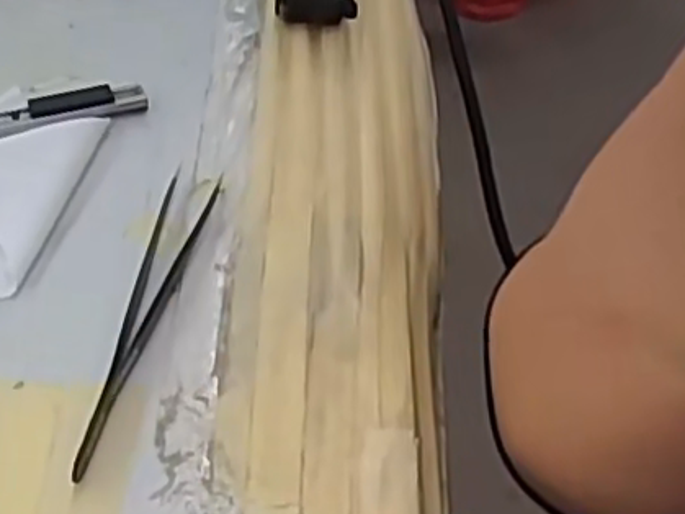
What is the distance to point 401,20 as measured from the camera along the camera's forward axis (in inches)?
16.66

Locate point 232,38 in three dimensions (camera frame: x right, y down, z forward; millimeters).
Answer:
(-46, -90, 410)

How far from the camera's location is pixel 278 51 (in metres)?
0.397

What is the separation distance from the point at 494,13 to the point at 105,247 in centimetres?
172.1

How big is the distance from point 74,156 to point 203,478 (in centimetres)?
13.6

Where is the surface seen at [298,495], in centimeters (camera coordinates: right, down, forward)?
(-1.2, 6.4, 26.5)

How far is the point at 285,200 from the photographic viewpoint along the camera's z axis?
0.335 m

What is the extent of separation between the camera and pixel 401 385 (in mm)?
297

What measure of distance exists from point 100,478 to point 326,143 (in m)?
0.152

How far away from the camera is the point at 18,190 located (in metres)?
0.325

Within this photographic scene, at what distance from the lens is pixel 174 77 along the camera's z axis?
0.384 metres

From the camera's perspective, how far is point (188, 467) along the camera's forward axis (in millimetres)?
266

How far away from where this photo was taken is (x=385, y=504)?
267 mm

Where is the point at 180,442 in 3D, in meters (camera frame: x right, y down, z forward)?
(-0.045, 0.052, 0.272)

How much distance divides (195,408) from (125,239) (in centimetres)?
7.1

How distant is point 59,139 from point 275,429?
0.457 ft

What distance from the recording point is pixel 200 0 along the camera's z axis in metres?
0.425
